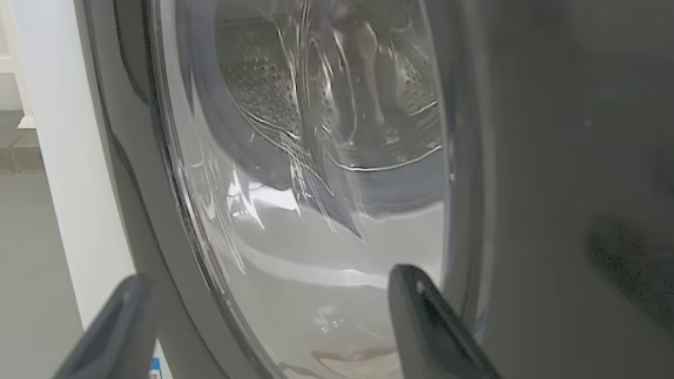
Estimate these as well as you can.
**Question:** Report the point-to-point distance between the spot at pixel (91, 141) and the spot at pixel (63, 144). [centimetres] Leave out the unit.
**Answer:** 2.3

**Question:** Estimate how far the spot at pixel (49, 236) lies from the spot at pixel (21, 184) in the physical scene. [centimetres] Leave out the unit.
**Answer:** 24.7

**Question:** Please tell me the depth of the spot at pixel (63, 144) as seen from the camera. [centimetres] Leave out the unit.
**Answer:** 45.6

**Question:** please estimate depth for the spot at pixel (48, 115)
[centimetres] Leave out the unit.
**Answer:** 44.3

